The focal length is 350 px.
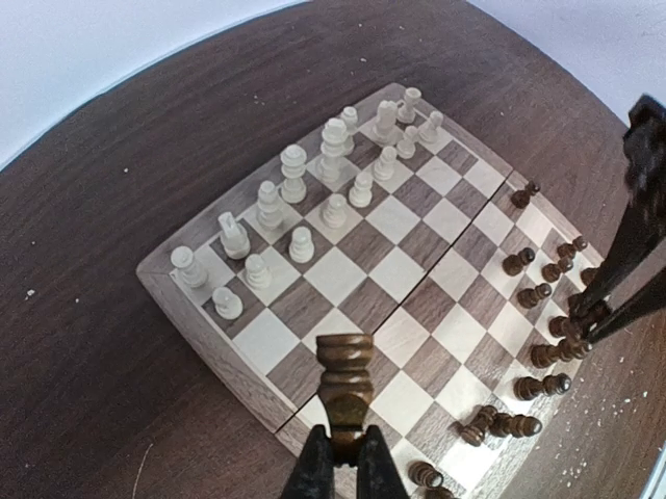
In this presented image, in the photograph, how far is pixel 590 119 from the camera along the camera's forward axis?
396mm

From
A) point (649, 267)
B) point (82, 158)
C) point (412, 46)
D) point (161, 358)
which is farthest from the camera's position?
point (412, 46)

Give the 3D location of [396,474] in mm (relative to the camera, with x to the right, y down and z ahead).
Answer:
(12, 47, 66)

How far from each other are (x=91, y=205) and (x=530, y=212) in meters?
0.382

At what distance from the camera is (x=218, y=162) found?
0.281m

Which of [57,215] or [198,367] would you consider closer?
[198,367]

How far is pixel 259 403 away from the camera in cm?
19.0

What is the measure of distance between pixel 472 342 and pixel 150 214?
0.263 metres

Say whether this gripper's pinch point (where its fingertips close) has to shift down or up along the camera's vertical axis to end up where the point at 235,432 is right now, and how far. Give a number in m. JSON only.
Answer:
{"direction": "down", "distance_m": 0.060}

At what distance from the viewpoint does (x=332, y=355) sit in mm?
88

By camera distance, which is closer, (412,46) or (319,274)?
(319,274)

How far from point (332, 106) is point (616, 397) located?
393 millimetres

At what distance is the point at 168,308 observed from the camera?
205 millimetres

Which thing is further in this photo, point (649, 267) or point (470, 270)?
point (649, 267)

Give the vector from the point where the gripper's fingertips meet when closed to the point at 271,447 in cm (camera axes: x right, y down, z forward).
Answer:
(-4.8, 6.9, 10.9)

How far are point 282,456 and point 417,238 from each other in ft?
0.577

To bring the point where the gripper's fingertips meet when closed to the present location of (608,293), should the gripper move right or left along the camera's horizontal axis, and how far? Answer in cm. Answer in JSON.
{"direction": "right", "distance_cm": 12.2}

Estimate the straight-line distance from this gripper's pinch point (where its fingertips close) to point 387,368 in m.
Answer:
0.119

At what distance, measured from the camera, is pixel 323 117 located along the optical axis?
0.314 m

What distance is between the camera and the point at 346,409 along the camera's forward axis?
0.084m

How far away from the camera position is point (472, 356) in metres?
0.217

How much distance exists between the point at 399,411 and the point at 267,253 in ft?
0.430

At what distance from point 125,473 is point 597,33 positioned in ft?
2.631

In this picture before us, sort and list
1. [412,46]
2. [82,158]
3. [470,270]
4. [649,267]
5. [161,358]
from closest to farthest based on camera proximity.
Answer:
[161,358]
[470,270]
[82,158]
[649,267]
[412,46]

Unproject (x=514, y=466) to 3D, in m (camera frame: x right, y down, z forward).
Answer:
(0.117, 0.141, 0.191)

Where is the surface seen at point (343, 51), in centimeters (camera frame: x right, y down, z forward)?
(0.1, -24.5, 36.4)

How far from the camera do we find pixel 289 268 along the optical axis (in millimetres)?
225
